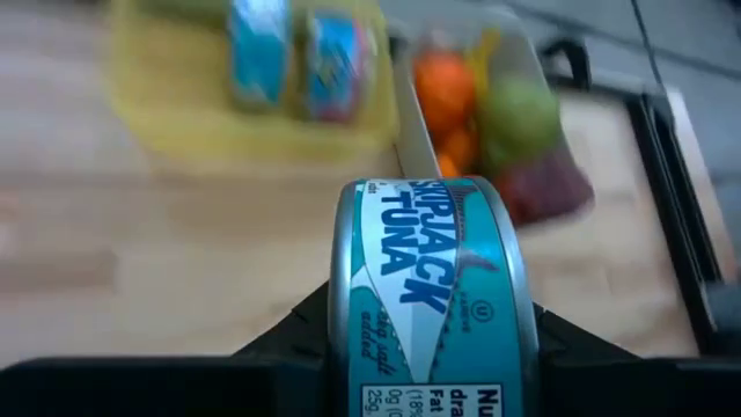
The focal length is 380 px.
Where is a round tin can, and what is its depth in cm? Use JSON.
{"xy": [433, 335], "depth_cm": 5.7}
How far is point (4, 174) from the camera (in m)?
0.224
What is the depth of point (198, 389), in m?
0.035
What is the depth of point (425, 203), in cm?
7.2
